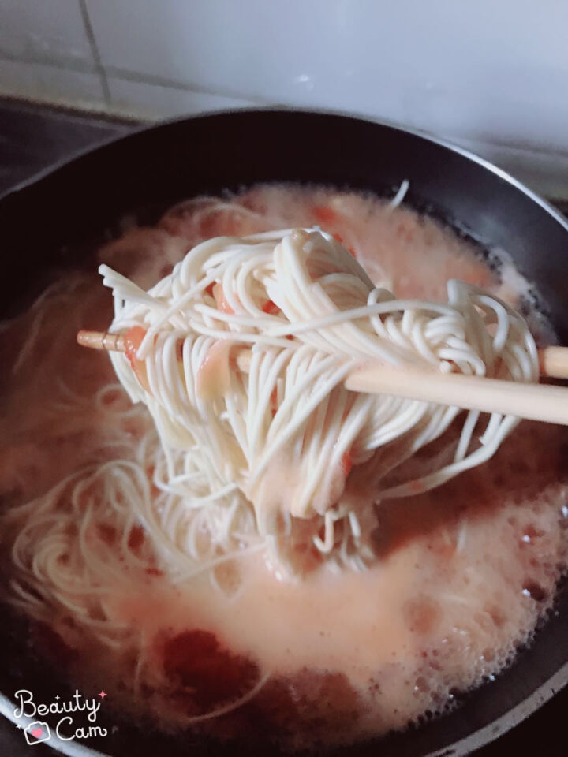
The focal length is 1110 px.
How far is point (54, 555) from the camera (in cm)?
38.9
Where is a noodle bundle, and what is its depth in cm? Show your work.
Pixel: (302, 387)
Edge pixels: (113, 359), (517, 422)
Apparent span = √((517 - 113)² + (422 - 359)²) = 409 px
Real span ≈ 12.5 cm
Depth = focal length · real span / apparent span = 1110 · 12.5 / 409 = 33.9 cm
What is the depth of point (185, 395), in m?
0.343
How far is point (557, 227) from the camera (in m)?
0.416
